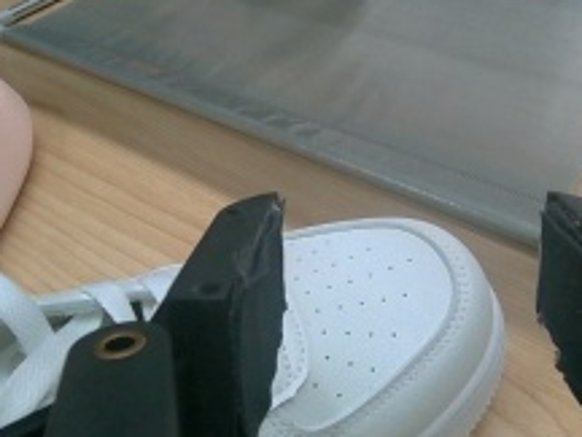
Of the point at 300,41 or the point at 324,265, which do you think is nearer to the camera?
the point at 324,265

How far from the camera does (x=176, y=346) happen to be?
0.07 meters

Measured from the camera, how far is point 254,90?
14.84 inches

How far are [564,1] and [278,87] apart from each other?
22.2cm

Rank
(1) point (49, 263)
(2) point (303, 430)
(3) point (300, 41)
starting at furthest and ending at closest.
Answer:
(3) point (300, 41)
(1) point (49, 263)
(2) point (303, 430)

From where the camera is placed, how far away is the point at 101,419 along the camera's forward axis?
0.194 feet

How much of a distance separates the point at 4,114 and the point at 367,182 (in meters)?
0.20

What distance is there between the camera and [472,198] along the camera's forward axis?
0.28m

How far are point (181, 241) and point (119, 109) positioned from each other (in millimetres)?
133

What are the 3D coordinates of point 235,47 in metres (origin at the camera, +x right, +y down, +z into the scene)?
(-0.038, -0.121, 0.417)

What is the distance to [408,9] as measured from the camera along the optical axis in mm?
425

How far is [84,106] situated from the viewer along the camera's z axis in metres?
0.39

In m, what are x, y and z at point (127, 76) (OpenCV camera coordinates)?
(-0.107, -0.094, 0.401)

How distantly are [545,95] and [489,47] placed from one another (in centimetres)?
6.4

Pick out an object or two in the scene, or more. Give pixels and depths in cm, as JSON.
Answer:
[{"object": "inner white sneaker", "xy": [373, 314], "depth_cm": 17.9}]

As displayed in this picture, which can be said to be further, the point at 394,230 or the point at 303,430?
the point at 394,230

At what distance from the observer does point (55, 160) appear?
0.36 meters

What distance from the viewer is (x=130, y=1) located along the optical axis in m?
0.49
